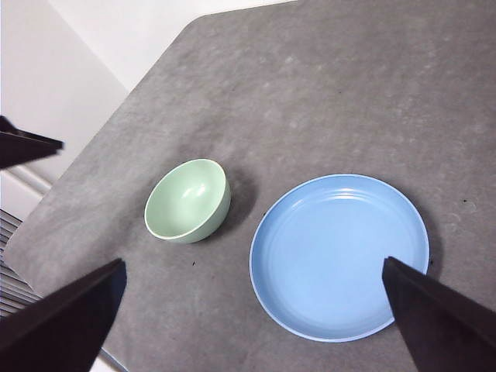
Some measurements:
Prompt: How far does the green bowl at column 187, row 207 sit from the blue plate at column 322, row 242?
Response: ~236 millimeters

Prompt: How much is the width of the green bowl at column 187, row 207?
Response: ~131 millimeters

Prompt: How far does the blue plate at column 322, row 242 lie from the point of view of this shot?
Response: ~421 millimeters

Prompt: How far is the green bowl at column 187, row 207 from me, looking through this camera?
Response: ~558 millimeters

